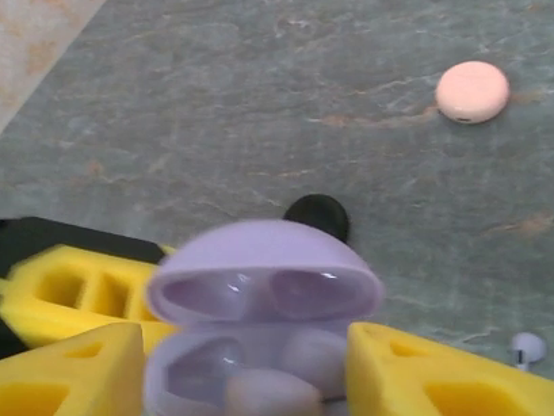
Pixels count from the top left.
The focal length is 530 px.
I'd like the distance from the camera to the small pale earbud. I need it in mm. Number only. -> 289
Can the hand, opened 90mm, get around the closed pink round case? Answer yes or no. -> yes
